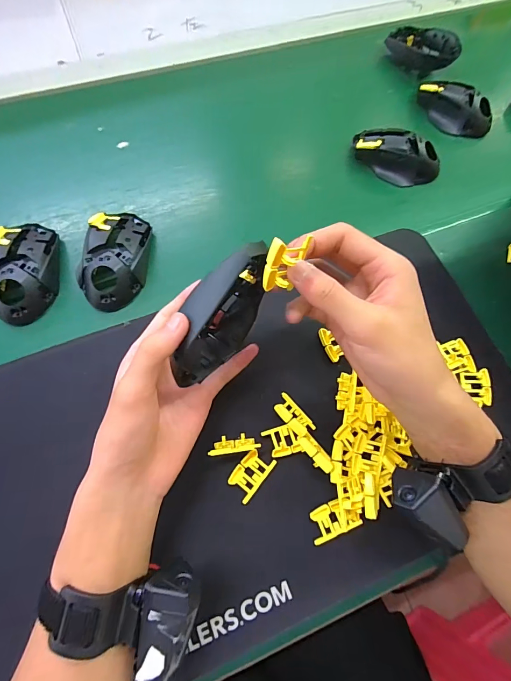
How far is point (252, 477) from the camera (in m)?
0.299
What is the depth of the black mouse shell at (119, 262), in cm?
36.9
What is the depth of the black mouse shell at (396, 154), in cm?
44.5
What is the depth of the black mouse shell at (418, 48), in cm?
51.8
